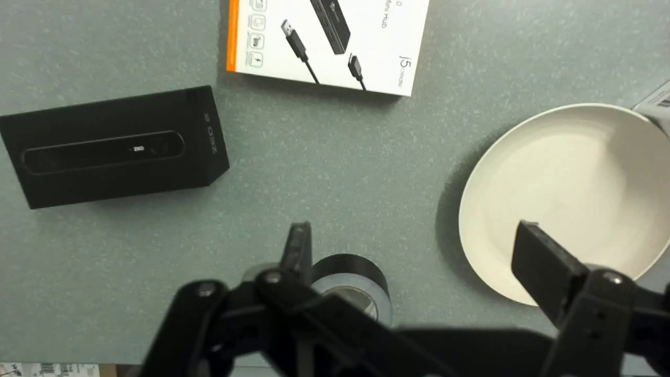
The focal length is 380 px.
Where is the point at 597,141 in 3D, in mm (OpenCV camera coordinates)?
(304, -57, 449)

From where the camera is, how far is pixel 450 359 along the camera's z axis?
0.280 feet

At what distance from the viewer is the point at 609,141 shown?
44.7 cm

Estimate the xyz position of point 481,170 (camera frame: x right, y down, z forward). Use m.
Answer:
(0.170, -0.024, 0.452)

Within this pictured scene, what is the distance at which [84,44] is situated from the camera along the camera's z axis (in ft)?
1.429

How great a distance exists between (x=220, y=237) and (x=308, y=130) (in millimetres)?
185

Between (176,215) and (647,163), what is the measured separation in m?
0.576

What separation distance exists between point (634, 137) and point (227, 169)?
1.549 ft

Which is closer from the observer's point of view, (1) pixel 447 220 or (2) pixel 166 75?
(2) pixel 166 75

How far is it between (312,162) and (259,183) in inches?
2.83

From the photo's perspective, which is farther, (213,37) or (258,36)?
(213,37)

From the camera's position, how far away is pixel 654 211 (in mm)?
467

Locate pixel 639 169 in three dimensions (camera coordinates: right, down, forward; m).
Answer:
(0.357, -0.025, 0.454)

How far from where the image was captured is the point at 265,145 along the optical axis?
1.534ft

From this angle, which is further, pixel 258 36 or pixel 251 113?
pixel 251 113

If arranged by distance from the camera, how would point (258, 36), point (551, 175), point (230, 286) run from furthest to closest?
point (230, 286), point (551, 175), point (258, 36)

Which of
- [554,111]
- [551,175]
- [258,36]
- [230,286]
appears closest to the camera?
[258,36]

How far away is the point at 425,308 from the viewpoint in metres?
0.528

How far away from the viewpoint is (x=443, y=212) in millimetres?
487

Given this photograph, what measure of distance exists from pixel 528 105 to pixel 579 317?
1.350ft

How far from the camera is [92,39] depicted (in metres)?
0.434

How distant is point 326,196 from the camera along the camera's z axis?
48.5 cm

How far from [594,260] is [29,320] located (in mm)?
783
